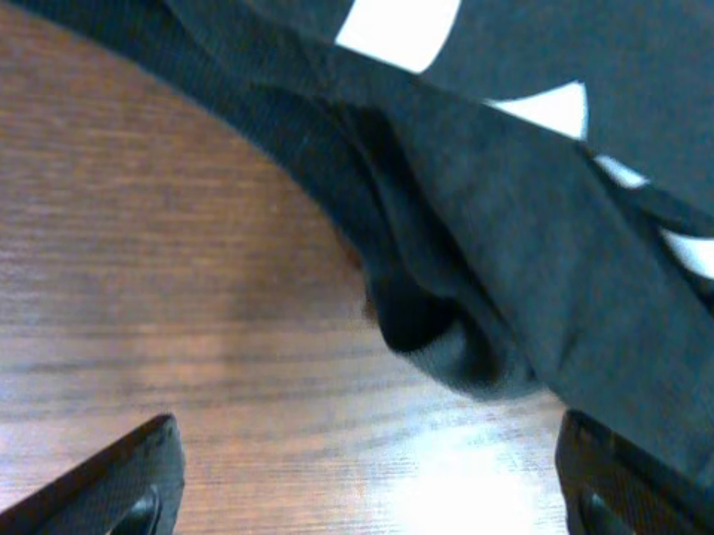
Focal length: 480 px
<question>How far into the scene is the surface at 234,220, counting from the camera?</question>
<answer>about 4.2 in</answer>
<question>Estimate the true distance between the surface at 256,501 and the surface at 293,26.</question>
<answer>about 4.3 in</answer>
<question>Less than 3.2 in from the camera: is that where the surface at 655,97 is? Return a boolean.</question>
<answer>false</answer>
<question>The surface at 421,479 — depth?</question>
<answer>about 5.0 in</answer>
